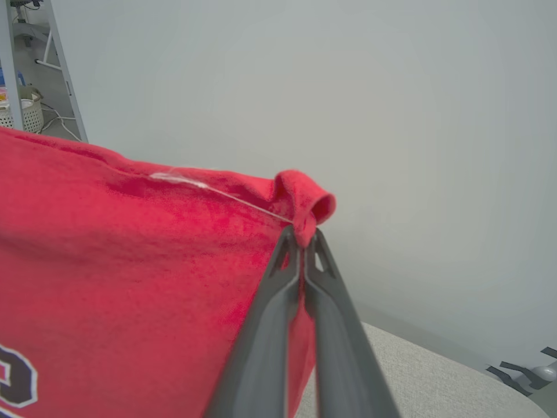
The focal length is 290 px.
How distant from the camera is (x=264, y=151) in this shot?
0.532m

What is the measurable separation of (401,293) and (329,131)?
35.9cm

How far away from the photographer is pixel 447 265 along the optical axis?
0.490m

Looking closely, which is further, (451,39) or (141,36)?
(141,36)

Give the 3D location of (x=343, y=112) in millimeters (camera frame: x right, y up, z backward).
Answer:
(99, 148, -431)

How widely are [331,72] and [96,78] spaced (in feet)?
1.754

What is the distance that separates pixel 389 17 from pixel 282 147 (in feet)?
0.823

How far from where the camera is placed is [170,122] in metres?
0.604

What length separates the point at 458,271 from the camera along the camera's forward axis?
19.17 inches

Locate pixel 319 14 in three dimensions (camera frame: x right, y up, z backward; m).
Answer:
(0.056, 0.262, -0.376)

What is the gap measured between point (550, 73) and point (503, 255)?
0.896ft

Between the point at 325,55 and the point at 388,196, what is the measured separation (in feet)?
0.791

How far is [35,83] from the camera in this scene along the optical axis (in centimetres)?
189.2

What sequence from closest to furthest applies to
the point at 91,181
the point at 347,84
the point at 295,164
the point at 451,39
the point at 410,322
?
the point at 91,181 < the point at 451,39 < the point at 347,84 < the point at 295,164 < the point at 410,322

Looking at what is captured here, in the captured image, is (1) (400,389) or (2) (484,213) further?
(2) (484,213)

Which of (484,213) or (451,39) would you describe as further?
(484,213)

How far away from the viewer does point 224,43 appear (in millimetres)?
459

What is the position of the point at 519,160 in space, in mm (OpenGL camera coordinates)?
(321, 65, -358)

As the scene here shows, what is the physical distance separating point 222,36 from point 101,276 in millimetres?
428

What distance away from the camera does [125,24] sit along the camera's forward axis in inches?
20.61

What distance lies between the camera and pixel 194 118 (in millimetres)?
567

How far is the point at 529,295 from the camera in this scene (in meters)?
0.451

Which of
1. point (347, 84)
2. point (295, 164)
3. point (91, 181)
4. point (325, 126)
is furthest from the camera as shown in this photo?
point (295, 164)
